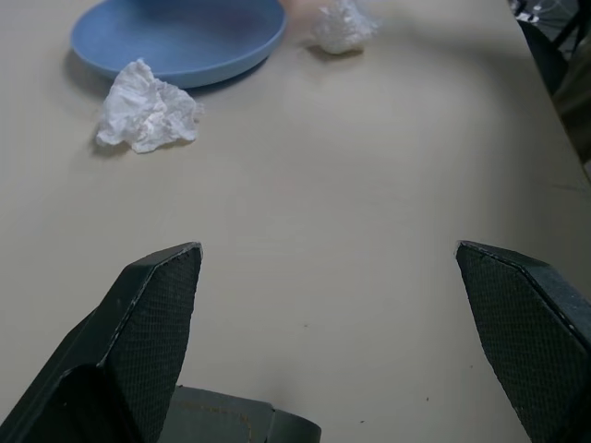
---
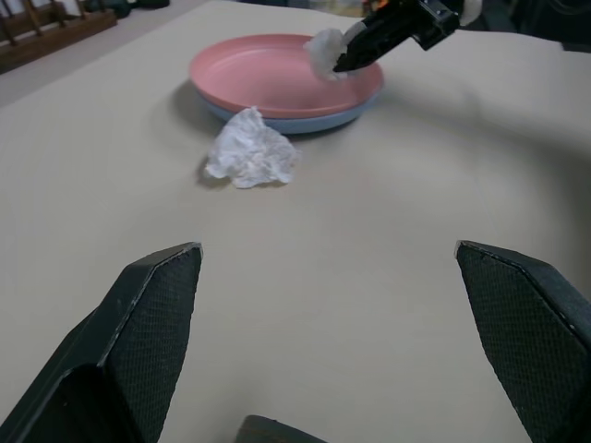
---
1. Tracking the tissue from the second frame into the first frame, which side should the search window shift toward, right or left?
left
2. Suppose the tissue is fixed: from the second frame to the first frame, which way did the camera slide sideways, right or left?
right
